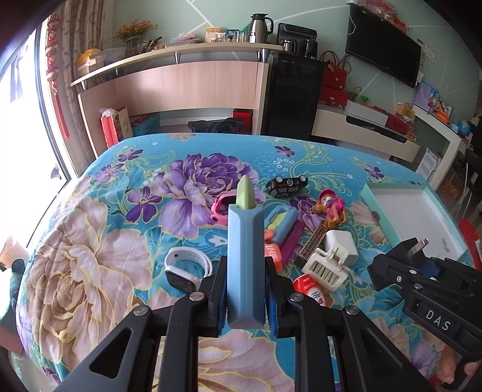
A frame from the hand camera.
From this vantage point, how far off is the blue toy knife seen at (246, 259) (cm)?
Around 8.3 cm.

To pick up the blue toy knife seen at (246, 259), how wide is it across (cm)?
About 1.7 cm.

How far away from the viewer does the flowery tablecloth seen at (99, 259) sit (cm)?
It's roughly 19.1 cm from the lens.

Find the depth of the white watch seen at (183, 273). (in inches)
That's 6.7 in.

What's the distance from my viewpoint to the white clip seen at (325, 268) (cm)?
Estimated at 19.5 cm.

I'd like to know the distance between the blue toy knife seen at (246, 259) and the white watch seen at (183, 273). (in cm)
Looks like 11.4 cm.

